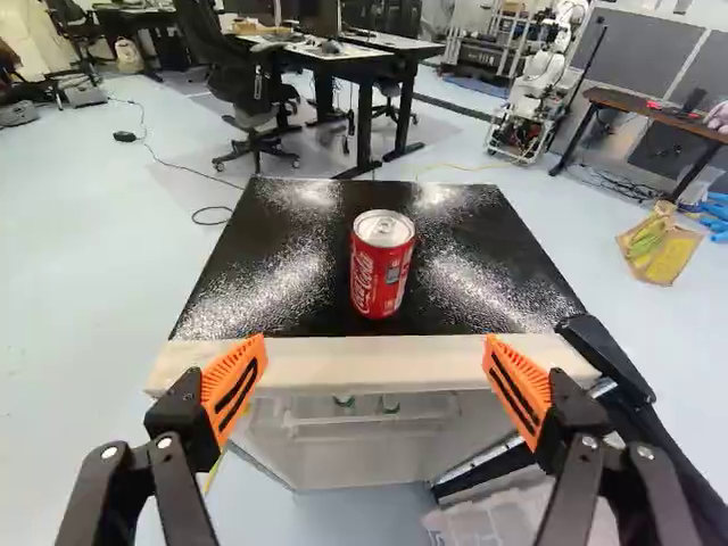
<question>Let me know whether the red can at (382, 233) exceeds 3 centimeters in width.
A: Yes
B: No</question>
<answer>A</answer>
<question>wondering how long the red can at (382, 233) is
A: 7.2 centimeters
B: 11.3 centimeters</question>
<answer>B</answer>
